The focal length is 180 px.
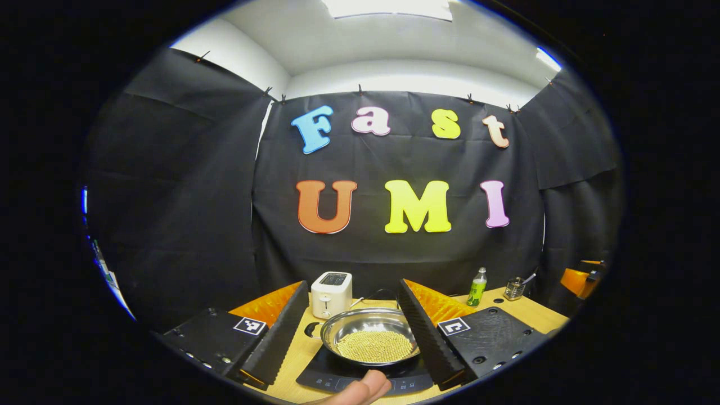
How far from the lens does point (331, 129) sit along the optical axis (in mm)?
974

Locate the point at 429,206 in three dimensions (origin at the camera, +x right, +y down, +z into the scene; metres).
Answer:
(0.356, 0.004, 0.850)

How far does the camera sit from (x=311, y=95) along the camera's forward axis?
1040 millimetres

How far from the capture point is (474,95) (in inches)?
36.06

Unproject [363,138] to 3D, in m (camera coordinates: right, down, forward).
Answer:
(0.027, -0.427, 0.940)

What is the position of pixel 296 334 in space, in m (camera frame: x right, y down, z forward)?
(-0.183, 0.434, 0.381)

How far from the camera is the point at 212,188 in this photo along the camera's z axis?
61.1 centimetres

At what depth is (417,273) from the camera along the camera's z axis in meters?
0.788

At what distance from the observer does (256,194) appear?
0.857 m

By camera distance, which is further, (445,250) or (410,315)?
(445,250)

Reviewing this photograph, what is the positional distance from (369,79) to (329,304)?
1.651m

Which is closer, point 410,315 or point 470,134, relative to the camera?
point 410,315

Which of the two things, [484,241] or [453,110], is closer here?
[484,241]

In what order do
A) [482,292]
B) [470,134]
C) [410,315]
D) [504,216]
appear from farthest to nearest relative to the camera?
[470,134], [504,216], [482,292], [410,315]

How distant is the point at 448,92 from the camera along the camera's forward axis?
964 millimetres

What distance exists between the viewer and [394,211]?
0.868m

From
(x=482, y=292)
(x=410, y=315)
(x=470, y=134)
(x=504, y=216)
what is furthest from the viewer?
(x=470, y=134)

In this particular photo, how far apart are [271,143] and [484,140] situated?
1.313m

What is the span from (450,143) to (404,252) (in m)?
0.726

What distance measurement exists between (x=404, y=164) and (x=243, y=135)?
0.912 metres

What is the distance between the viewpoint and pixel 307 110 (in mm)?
1019

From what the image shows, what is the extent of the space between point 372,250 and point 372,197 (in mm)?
294

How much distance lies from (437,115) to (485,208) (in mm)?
692
